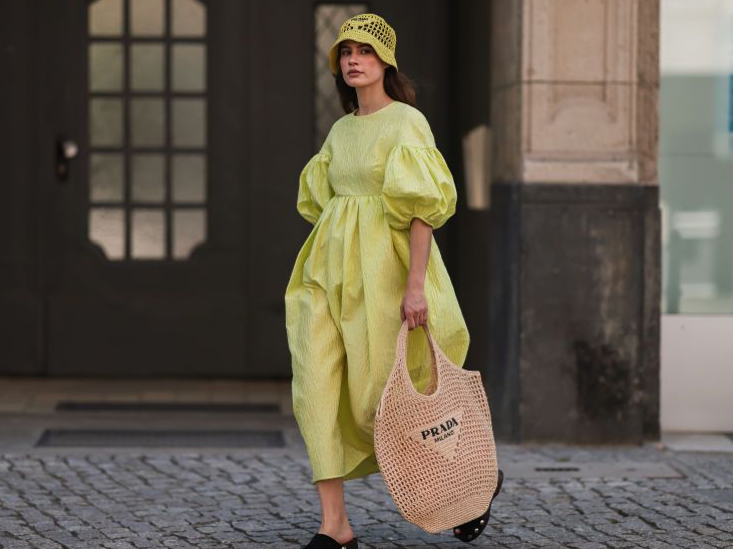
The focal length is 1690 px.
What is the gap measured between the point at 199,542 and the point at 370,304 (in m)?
1.07

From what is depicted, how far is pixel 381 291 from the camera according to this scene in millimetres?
5473

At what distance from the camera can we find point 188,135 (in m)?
10.0

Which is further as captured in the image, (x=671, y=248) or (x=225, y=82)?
(x=225, y=82)

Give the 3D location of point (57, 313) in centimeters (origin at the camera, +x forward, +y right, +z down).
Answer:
(999, -182, 23)

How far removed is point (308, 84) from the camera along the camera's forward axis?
32.9 ft

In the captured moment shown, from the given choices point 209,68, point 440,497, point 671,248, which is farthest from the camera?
point 209,68

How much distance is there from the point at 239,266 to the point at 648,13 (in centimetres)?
317

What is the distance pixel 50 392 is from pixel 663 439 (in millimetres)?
3452

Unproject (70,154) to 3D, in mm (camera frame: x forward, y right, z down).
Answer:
(9972, -1744, -706)

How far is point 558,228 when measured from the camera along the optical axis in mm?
7855

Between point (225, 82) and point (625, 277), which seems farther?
point (225, 82)

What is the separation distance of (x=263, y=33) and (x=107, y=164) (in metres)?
1.20

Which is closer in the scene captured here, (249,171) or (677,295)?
(677,295)

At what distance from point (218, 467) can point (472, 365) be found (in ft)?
7.43

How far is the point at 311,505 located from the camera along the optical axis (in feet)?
21.3

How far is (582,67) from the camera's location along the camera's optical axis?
7.84m

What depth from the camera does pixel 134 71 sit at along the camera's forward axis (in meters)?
9.99

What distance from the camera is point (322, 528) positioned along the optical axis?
5484 mm

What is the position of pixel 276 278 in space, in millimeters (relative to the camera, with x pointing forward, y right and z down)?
(10078, -537, 21)

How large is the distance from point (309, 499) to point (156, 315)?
361cm

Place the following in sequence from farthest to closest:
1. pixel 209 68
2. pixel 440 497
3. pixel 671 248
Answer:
pixel 209 68
pixel 671 248
pixel 440 497

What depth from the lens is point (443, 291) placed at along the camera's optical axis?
5614mm
